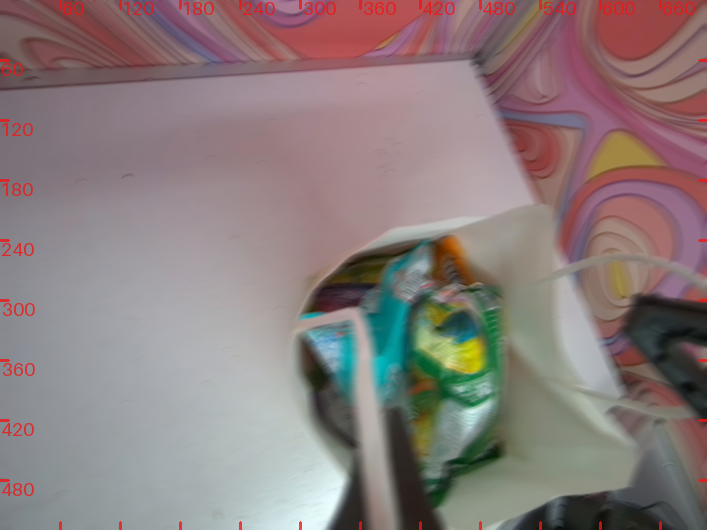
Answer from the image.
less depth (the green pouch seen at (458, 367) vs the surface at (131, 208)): green pouch seen at (458, 367)
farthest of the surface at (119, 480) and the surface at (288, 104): surface at (288, 104)
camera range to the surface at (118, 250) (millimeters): 356
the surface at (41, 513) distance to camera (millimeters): 294
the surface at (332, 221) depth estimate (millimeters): 439
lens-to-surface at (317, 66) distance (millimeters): 505
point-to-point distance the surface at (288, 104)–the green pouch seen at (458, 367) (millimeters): 434
